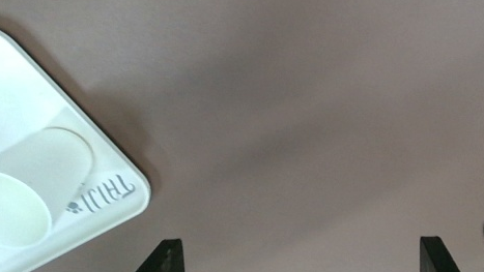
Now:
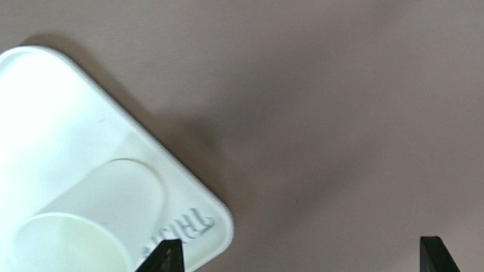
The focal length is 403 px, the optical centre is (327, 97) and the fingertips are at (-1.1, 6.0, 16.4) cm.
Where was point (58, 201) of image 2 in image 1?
out of view
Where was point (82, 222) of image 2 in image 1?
[15, 181]
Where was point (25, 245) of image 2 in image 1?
out of view
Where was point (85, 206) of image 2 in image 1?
[19, 166]
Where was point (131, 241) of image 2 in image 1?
[57, 198]
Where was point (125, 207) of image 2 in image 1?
[54, 170]
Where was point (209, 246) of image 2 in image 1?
[129, 208]
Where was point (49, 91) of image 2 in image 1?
out of view
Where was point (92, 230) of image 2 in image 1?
[23, 187]
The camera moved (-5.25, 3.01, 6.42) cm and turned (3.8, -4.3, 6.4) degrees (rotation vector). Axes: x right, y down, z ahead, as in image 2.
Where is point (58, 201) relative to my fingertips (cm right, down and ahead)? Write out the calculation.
Match in image 1: out of view, so can't triangulate
Depth ≈ 25.7 cm
Right of the camera ≈ -17.4 cm
Down from the camera ≈ 6.7 cm
From the fingertips = (right, down, depth) - fingertips = (-17.4, 6.7, 25.7) - (-1.1, 6.0, 16.4) = (-16.3, 0.7, 9.3) cm
Between the fingers? no
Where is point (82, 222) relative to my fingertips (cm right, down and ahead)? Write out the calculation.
Match in image 1: (15, 181)
Lens distortion: small, but there's too little parallax to triangulate reliably
Depth ≈ 25.4 cm
Right of the camera ≈ -15.7 cm
Down from the camera ≈ 8.0 cm
From the fingertips = (right, down, depth) - fingertips = (-15.7, 8.0, 25.4) - (-1.1, 6.0, 16.4) = (-14.6, 2.0, 9.0) cm
Between the fingers? no
